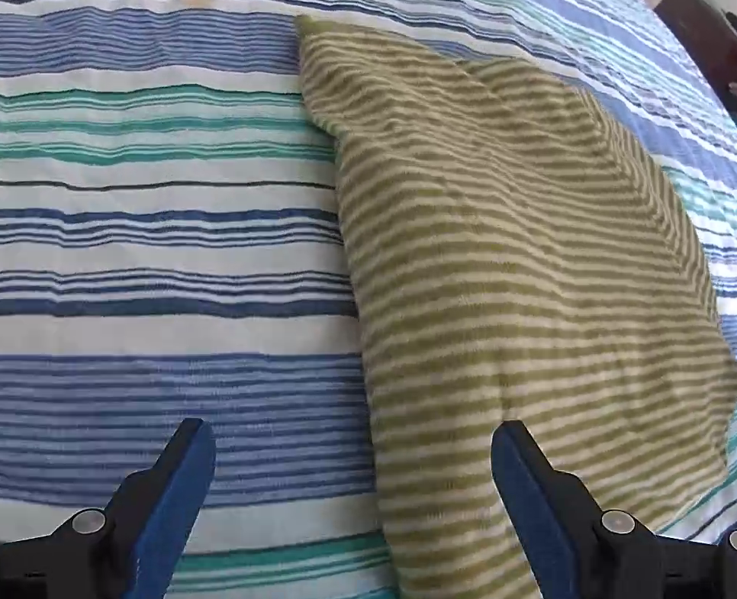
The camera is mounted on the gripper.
How far back from the lens is the striped bedsheet located at (53,181)? about 16.1 centimetres
Which is nearer to us in this shot, the small olive-and-white striped garment located at (510,295) or the spot at (24,451)? the spot at (24,451)
For the log: distance between the small olive-and-white striped garment located at (510,295) and the striped bedsheet located at (53,181)? about 19.2 centimetres
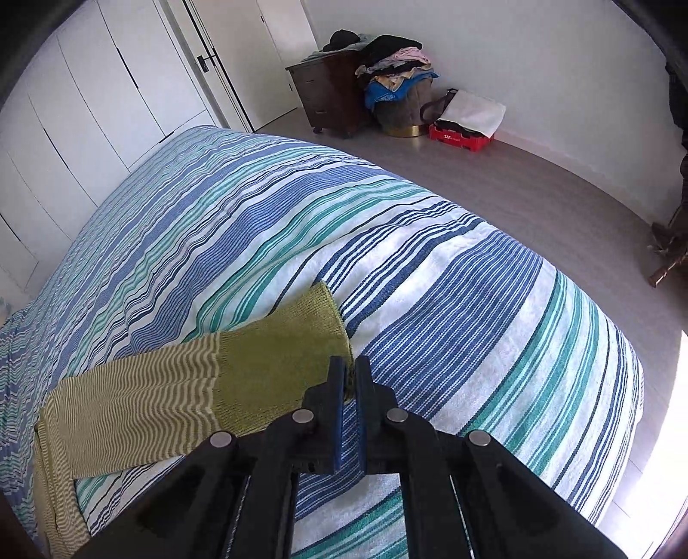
How far back from the lens is the striped bedspread located at (430,258)? about 17.4 centimetres
Which is nearer to us in this shot, the spot at (391,129) or the spot at (182,311)? the spot at (182,311)
For the log: distance between the spot at (410,139) and the spot at (265,511)? about 160.8 centimetres
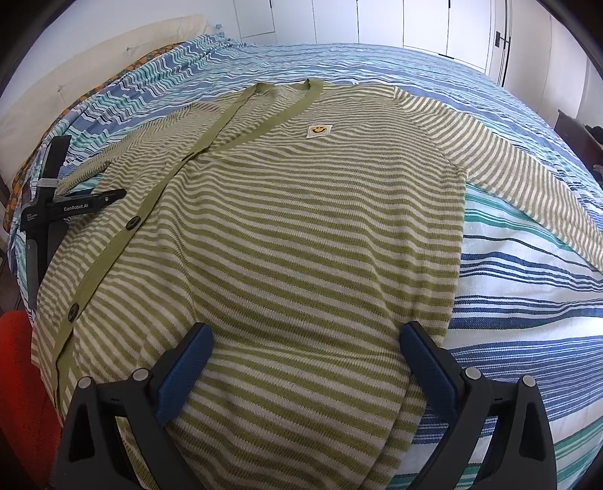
How far back from the lens is the spot at (255,298)? about 10.9 centimetres
Which is nearer to us in this shot, the green-and-cream striped cardigan located at (286,225) or the spot at (446,96)? the green-and-cream striped cardigan located at (286,225)
For the log: distance between the green-and-cream striped cardigan located at (286,225) and the spot at (321,449)? about 11.2 centimetres
